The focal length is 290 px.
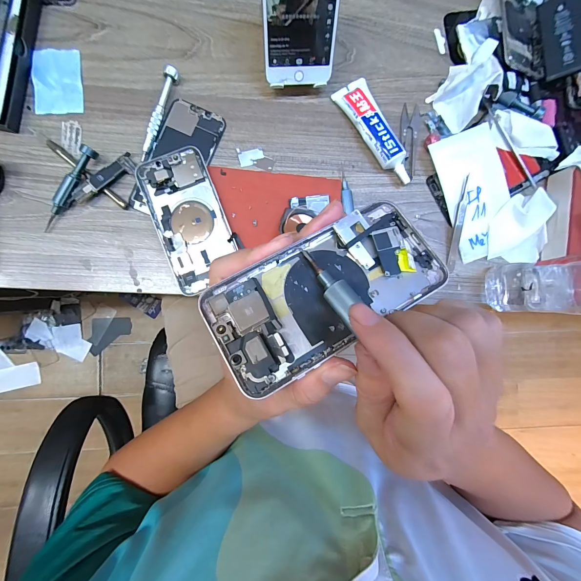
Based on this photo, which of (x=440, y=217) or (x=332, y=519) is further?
(x=440, y=217)

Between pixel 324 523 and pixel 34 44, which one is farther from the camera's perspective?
pixel 34 44

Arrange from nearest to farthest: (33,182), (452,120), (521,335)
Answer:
(33,182) → (452,120) → (521,335)

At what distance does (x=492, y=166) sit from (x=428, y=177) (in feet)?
0.235

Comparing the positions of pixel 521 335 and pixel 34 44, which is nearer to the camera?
pixel 34 44

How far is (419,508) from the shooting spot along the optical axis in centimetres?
23.5

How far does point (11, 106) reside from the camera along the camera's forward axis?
31.5 centimetres

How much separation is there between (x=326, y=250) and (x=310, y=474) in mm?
213

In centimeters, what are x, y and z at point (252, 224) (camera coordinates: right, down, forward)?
(-4.1, -7.1, 31.0)

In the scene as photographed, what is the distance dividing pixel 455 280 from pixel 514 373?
109.3 cm

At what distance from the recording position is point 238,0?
13.78 inches

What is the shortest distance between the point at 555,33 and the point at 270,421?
0.584 metres

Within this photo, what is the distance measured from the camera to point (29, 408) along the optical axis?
39.87 inches

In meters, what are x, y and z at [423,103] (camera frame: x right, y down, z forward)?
(0.169, -0.238, 0.366)

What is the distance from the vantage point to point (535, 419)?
1142 mm

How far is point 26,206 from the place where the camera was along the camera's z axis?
0.330m

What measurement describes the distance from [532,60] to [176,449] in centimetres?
61.6

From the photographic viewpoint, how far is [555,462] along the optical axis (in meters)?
1.124

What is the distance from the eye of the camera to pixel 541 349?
3.729ft

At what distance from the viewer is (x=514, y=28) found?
35.4 centimetres

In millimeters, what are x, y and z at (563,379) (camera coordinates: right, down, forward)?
(1083, 354, 1142)

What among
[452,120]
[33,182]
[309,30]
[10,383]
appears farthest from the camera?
[10,383]

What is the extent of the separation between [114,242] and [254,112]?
0.230 m
